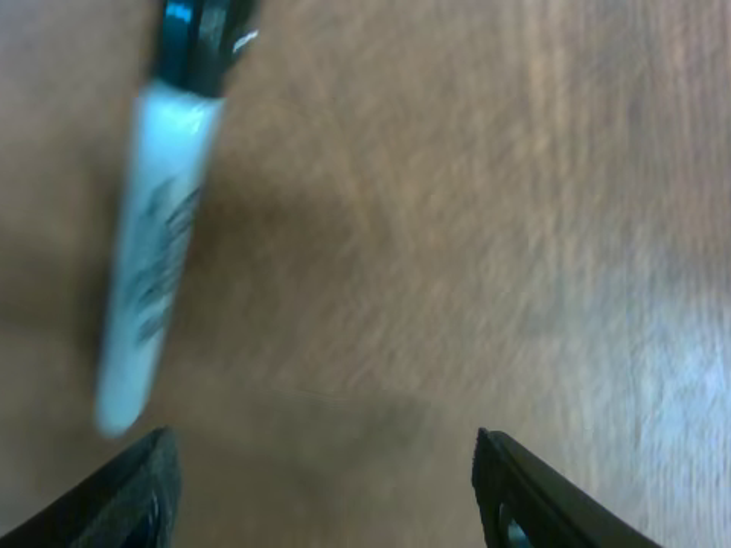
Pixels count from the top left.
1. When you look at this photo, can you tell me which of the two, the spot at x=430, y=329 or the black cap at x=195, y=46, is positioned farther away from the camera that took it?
The spot at x=430, y=329.
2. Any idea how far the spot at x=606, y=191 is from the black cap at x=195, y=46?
81 mm.
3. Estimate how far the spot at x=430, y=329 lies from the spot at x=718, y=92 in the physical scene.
70 mm.
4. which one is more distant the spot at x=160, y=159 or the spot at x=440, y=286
The spot at x=440, y=286.
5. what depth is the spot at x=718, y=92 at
92 mm.
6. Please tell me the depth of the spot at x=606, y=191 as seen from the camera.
100 mm.
